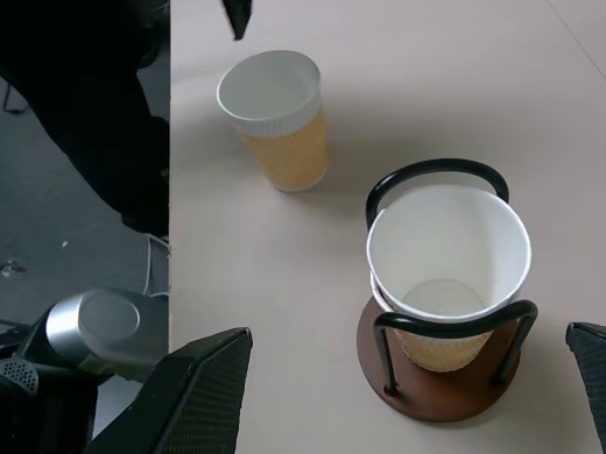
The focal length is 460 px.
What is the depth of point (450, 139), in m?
0.398
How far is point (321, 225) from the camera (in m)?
0.369
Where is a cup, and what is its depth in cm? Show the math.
Location: (268, 93)
Opposite edges: (249, 58), (325, 173)
Size in the image = √((325 − 249)² + (173 − 58)²) = 138 px
Actual size ≈ 10.3 cm
Depth = focal length × actual size / size in the image = 460 × 10.3 / 138 = 34.3 cm
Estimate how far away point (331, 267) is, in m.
0.349
